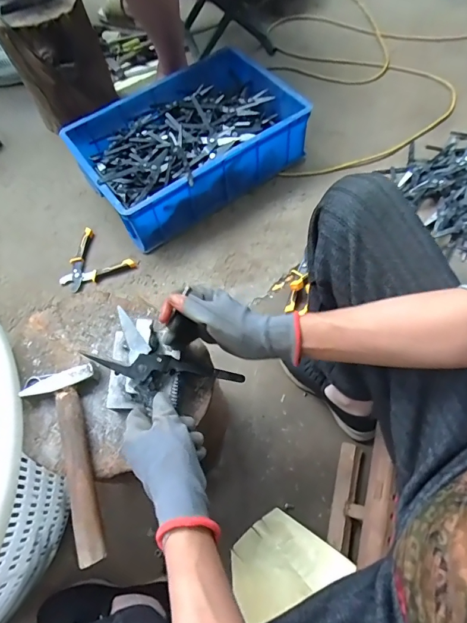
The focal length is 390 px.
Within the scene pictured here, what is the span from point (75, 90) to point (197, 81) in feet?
1.048

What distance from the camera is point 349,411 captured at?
67.1 centimetres

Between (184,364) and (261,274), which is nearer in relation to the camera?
(184,364)

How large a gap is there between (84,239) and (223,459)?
61.3 cm

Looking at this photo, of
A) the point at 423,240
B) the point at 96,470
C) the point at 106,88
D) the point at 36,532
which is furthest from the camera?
the point at 106,88

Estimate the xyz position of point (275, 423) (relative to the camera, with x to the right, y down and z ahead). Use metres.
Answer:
(0.082, 0.215, 0.753)

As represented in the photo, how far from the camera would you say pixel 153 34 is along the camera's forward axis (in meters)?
0.962

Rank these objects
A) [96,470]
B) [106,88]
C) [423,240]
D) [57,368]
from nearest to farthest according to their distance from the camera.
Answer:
[423,240] → [96,470] → [57,368] → [106,88]

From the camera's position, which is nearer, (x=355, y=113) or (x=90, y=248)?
(x=90, y=248)

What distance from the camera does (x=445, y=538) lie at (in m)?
0.300

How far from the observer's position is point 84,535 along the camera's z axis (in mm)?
406

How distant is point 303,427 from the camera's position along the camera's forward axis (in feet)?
2.431

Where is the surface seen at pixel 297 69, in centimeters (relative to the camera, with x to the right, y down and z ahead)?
(19.4, -73.3, 118.8)

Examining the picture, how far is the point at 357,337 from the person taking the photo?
0.377m

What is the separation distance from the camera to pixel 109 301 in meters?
0.539

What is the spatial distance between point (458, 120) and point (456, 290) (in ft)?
3.745

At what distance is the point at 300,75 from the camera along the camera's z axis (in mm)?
1179

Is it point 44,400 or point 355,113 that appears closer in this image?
point 44,400

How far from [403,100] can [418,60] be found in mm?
121

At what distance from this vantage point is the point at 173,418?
38.6 cm

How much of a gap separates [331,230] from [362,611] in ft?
1.206

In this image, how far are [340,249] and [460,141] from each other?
0.805 m

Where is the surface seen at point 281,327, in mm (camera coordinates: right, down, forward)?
(49, 17, 397)
